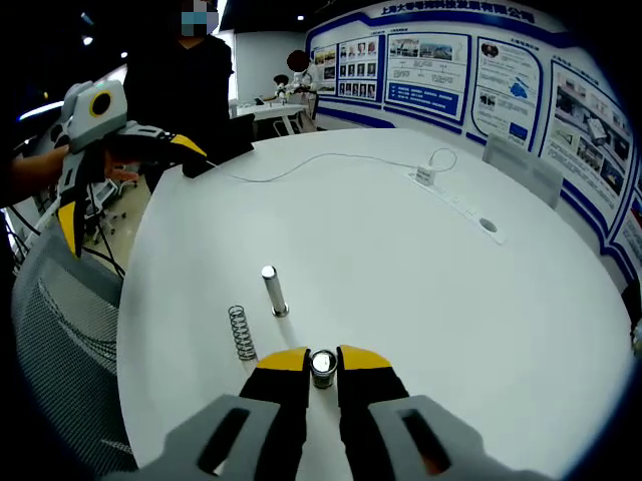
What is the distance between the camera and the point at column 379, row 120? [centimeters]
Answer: 248.5
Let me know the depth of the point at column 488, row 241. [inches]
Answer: 10.9
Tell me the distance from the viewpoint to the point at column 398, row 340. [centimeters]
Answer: 17.0
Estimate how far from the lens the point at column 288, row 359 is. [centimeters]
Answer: 8.5
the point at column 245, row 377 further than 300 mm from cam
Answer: Nope
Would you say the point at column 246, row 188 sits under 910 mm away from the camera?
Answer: Yep
